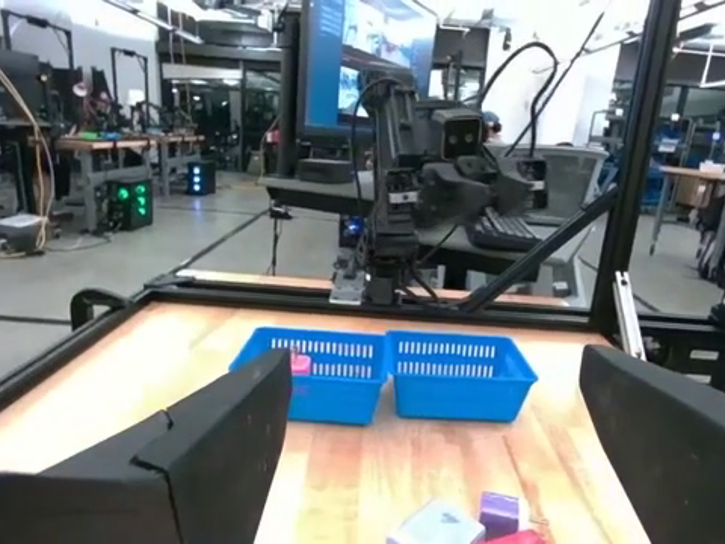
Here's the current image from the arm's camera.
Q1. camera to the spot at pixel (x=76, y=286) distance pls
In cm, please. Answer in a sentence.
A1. In camera coordinates, the spot at pixel (x=76, y=286) has a depth of 318 cm.

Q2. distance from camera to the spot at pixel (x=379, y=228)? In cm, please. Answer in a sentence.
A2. The spot at pixel (x=379, y=228) sits 74 cm from the camera.

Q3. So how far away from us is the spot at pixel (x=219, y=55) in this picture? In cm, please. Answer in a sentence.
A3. The camera depth at the spot at pixel (x=219, y=55) is 552 cm.

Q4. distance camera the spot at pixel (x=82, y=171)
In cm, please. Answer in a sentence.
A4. The camera is separated from the spot at pixel (x=82, y=171) by 444 cm.

